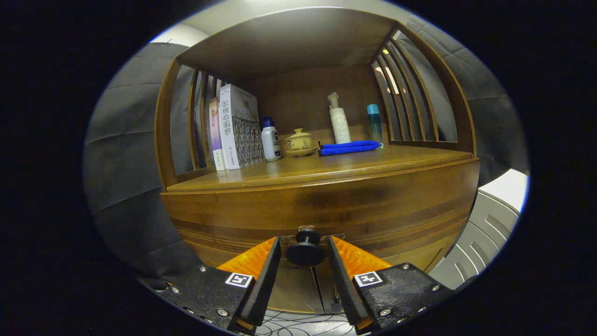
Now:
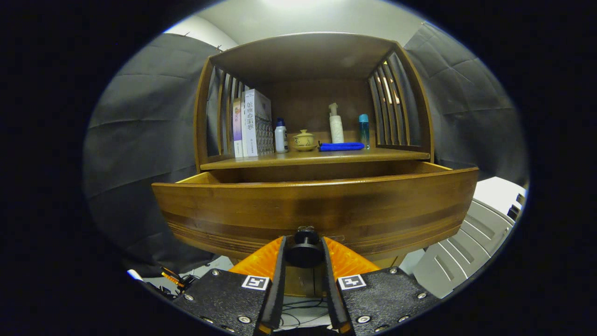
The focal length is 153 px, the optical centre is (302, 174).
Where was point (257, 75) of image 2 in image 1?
[236, 69]
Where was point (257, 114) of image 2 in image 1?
[236, 114]
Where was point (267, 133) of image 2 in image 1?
[252, 137]
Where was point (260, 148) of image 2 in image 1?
[243, 157]
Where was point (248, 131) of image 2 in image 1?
[226, 137]
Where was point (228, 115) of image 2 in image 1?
[203, 119]
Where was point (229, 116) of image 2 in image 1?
[205, 120]
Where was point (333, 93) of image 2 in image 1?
[331, 83]
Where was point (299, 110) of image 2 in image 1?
[291, 106]
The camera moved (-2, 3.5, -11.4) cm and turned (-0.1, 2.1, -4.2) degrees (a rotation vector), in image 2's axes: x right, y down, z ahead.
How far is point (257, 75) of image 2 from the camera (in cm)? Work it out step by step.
Same point in image 1: (236, 69)
Lens distortion: too large to triangulate
Depth by eye ≈ 45.9 cm
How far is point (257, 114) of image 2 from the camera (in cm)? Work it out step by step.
Same point in image 1: (236, 114)
Lens distortion: too large to triangulate
Depth by eye ≈ 43.3 cm
